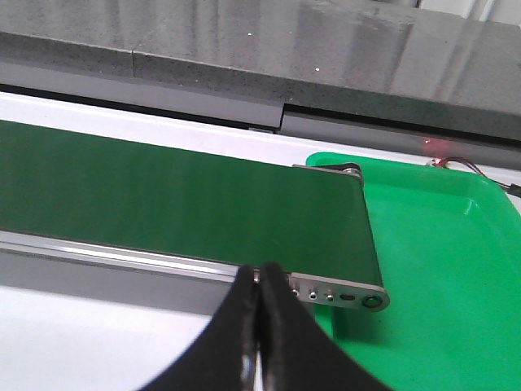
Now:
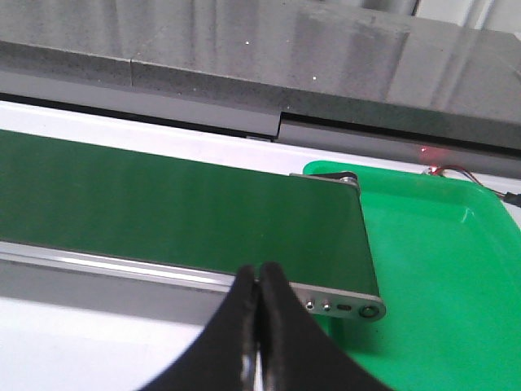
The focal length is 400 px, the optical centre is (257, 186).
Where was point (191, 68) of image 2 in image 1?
[193, 60]
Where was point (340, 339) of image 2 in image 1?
[343, 329]
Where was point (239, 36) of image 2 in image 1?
[242, 27]
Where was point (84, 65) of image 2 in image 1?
[85, 56]
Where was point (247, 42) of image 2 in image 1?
[249, 34]
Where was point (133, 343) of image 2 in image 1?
[135, 333]
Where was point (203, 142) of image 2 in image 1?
[206, 133]
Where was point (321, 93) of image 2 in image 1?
[325, 84]
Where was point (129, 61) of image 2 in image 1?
[131, 52]
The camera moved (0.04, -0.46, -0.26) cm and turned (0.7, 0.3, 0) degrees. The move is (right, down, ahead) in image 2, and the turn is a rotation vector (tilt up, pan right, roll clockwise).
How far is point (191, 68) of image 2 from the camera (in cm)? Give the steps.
Match in image 1: (193, 60)
Lens distortion: small
Corrected for the turn = (193, 60) rotated by (-0.7, -0.3, 0) degrees = (191, 65)
Parallax in y = 65 − 68 = -3 px, too small to triangulate
Depth by eye ≈ 57.1 cm
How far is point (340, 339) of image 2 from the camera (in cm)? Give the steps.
Match in image 1: (343, 329)
Lens distortion: small
Corrected for the turn = (343, 329) rotated by (-0.7, -0.3, 0) degrees = (341, 334)
Parallax in y = 334 − 339 = -5 px, too small to triangulate
Depth by eye ≈ 36.1 cm
